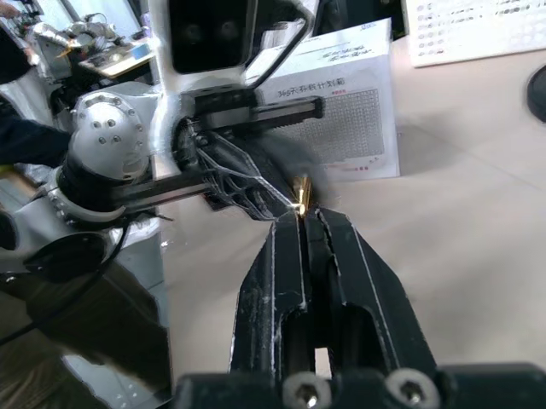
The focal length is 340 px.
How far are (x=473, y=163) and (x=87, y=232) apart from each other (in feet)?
1.313

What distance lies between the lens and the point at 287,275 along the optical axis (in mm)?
66

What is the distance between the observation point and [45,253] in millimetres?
282

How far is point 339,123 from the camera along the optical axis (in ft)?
1.187

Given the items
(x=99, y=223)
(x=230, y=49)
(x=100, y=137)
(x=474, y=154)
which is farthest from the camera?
(x=474, y=154)

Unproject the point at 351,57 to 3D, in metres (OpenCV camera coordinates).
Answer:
(0.081, -0.145, 0.328)

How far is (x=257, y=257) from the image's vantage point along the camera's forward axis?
74 mm

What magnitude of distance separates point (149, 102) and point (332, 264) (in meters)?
0.199

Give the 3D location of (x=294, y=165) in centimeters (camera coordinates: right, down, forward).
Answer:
(0.9, -1.4, 11.7)

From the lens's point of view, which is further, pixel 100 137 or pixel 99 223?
pixel 99 223

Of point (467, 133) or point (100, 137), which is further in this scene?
point (467, 133)

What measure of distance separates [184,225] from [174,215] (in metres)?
0.033

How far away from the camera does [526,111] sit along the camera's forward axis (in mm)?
402

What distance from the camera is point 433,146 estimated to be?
1.333ft

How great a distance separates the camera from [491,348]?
9.09 inches

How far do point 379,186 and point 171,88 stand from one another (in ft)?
0.920

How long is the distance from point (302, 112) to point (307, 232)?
0.118 metres

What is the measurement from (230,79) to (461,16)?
49.8 centimetres

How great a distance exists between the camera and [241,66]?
168 millimetres

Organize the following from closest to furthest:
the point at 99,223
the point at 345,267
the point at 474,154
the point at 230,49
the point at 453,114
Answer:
the point at 345,267 → the point at 230,49 → the point at 99,223 → the point at 474,154 → the point at 453,114

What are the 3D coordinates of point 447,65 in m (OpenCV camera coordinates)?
(0.295, -0.231, 0.549)

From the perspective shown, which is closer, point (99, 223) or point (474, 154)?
point (99, 223)

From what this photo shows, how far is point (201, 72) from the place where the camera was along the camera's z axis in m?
0.163
